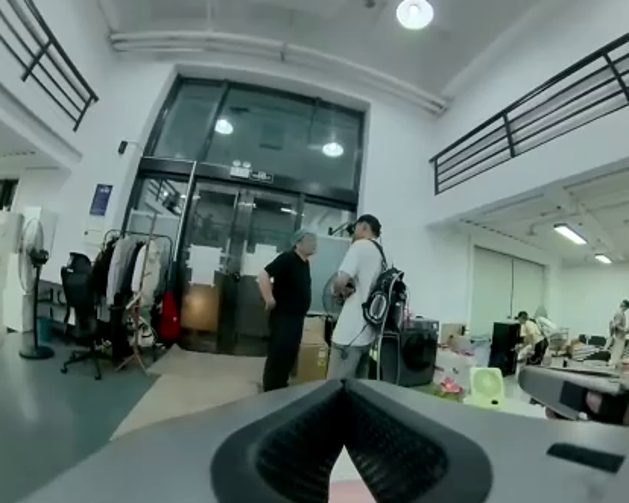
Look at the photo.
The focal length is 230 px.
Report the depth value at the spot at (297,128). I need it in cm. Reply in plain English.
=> Looking through the camera, the spot at (297,128) is about 413.8 cm away.
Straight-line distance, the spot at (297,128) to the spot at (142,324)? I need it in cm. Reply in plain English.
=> The distance separating the spot at (297,128) and the spot at (142,324) is roughly 407.5 cm.
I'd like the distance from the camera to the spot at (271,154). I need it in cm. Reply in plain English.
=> In camera coordinates, the spot at (271,154) has a depth of 397.6 cm.
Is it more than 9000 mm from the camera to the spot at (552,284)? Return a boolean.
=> False
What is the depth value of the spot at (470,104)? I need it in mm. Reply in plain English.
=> Measured from the camera, the spot at (470,104) is 3294 mm away.
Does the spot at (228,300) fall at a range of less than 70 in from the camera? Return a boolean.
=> False
